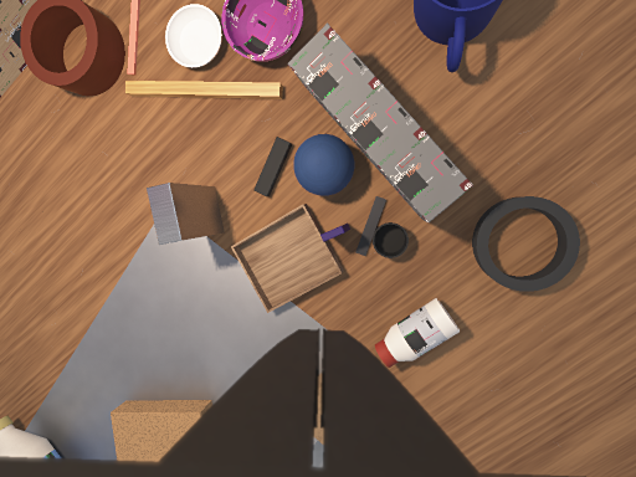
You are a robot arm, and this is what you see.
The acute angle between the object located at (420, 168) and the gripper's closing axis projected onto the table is 47°.
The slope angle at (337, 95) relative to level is 0°.
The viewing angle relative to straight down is 12°.
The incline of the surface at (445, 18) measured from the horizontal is 90°.
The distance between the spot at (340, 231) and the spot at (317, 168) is 0.07 m.
